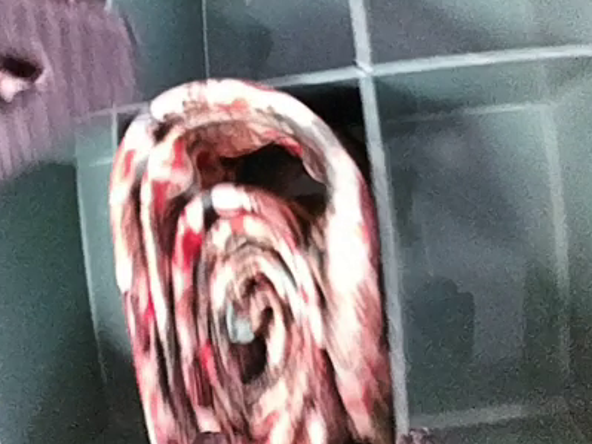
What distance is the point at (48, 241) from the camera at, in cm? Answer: Approximately 17.0 cm
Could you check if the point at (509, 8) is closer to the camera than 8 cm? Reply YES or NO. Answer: NO
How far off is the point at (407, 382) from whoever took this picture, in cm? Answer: Approximately 16.9 cm
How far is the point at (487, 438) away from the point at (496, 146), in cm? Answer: Approximately 10.2 cm
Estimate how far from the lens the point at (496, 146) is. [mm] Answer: Approximately 159 mm
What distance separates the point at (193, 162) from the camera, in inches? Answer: Approximately 4.4 in
